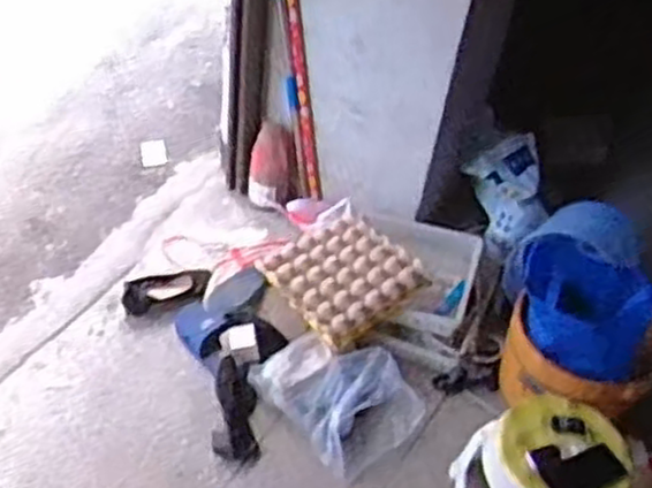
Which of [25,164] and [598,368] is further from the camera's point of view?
[25,164]

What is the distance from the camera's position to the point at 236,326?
202.3 centimetres

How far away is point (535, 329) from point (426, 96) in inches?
24.12

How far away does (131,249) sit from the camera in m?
2.297

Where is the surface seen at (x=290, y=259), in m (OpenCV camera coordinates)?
(-0.085, 0.038, 2.056)

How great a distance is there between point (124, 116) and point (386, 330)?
1.247 meters

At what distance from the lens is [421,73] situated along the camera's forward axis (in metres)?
2.025

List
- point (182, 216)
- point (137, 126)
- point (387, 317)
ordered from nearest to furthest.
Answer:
point (387, 317), point (182, 216), point (137, 126)

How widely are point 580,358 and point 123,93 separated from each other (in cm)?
178.4

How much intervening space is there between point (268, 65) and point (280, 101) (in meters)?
0.099

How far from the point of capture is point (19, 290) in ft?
7.092

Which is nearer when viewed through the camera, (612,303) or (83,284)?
(612,303)

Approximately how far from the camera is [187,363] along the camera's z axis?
6.443ft

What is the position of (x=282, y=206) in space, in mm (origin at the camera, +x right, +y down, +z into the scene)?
(-118, -101, 2333)

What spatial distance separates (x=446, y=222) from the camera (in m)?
2.280

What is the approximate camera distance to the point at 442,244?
88.48 inches

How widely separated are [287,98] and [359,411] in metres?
0.840

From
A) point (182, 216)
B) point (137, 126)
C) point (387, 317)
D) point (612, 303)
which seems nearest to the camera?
point (612, 303)

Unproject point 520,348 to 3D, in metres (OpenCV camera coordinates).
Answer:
(0.430, 0.232, 1.887)

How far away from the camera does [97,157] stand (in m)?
2.596

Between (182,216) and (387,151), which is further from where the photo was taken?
(182,216)

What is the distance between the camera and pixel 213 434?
182.6cm

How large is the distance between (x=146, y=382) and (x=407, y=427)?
0.598m
